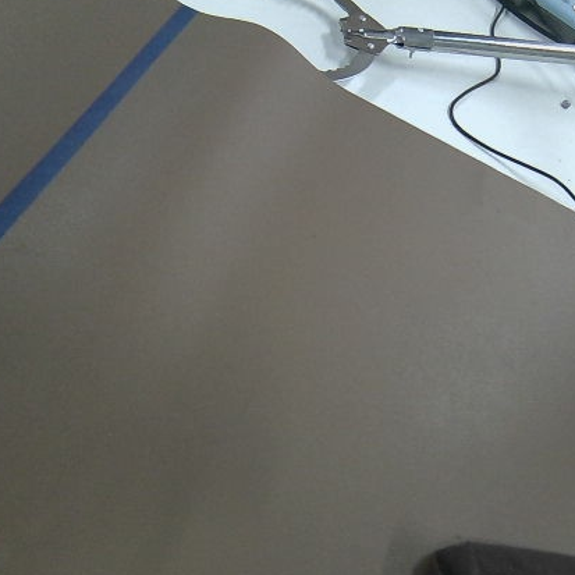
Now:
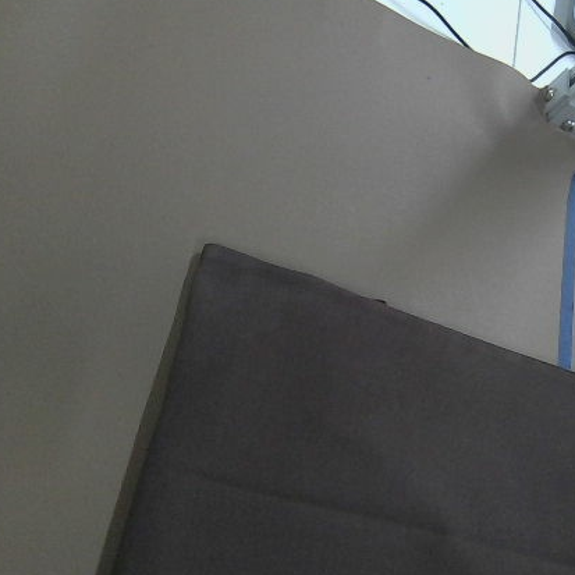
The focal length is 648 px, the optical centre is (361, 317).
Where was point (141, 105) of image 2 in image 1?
[306, 297]
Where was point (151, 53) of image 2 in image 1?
[317, 244]
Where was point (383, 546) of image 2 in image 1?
out of view
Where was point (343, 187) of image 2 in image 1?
[507, 386]
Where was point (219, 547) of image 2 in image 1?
out of view
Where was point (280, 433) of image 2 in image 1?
out of view
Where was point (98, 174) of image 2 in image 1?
[262, 372]
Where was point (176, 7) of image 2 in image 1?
[341, 198]
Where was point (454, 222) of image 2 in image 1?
out of view
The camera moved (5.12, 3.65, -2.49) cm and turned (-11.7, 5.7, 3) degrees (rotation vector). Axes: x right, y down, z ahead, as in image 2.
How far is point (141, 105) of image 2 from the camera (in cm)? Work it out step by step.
In image 1: (306, 297)
Lens distortion: small
Without the rotation = (306, 297) rotated by (11.7, -5.7, -3) degrees = (233, 165)
Parallax in x = 233 - 141 = 92 px
Pixels from centre = 233 - 361 = -128 px
Depth = (focal length · move right - pixels from centre · move ahead) / parallax = (648 · 5.12 - (-128) · (-2.49)) / 92 = (3317.76 - 318.72) / 92 = 2999.04 / 92 = 32.6 cm
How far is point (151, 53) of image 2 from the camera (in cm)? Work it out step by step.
In image 1: (317, 244)
Lens distortion: small
Without the rotation = (317, 244) rotated by (11.7, -5.7, -3) degrees = (240, 107)
Parallax in x = 240 - 151 = 89 px
Pixels from centre = 240 - 361 = -121 px
Depth = (focal length · move right - pixels from centre · move ahead) / parallax = (648 · 5.12 - (-121) · (-2.49)) / 89 = (3317.76 - 301.29) / 89 = 3016.47 / 89 = 33.9 cm
